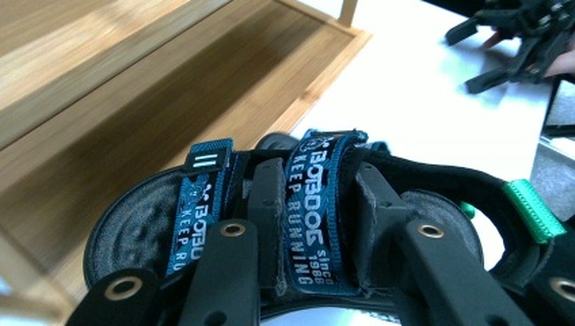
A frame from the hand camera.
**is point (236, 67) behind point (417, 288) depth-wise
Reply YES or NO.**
YES

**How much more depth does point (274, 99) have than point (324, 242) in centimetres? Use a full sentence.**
Measured from the camera, point (274, 99) sits behind point (324, 242) by 25.5 centimetres.

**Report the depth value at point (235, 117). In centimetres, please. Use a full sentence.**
The estimated depth of point (235, 117) from the camera is 32.2 centimetres.

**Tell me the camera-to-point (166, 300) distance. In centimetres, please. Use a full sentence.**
From where the picture was taken, point (166, 300) is about 6.0 centimetres away.

